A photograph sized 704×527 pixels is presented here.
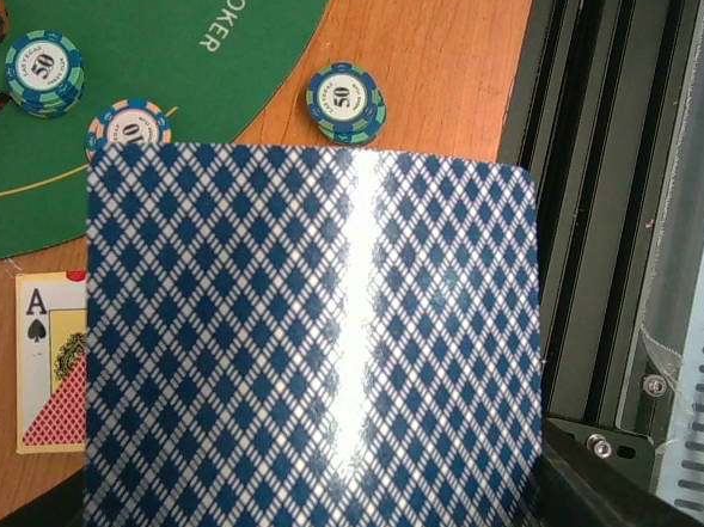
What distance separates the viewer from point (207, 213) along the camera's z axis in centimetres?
6.0

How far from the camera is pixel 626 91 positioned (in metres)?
0.28

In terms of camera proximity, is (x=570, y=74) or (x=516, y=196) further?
(x=570, y=74)

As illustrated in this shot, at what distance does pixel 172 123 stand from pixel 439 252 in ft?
0.79

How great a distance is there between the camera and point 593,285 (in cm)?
27.5

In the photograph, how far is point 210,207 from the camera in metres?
0.06

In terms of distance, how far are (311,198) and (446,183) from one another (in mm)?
20

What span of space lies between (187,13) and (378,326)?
274mm

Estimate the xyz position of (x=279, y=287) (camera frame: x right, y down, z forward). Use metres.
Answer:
(-0.009, 0.003, 0.059)

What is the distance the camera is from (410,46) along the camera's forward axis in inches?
10.82

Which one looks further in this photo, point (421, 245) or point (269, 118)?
point (269, 118)

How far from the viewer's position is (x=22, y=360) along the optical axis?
0.23m

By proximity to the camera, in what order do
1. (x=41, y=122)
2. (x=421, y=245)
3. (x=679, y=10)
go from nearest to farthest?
(x=421, y=245) → (x=41, y=122) → (x=679, y=10)

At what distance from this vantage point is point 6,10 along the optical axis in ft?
0.85

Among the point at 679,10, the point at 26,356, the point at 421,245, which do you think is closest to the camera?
the point at 421,245

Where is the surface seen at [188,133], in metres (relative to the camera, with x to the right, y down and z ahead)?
(-0.093, -0.074, 0.262)

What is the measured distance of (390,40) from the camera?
10.80 inches

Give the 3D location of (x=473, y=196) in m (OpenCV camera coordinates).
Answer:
(0.018, -0.010, 0.069)

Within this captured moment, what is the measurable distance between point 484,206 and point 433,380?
0.088ft

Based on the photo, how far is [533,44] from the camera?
289 mm

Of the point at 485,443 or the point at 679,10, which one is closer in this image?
the point at 485,443

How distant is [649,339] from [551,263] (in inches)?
2.82

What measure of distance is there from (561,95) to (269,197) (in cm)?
29.1
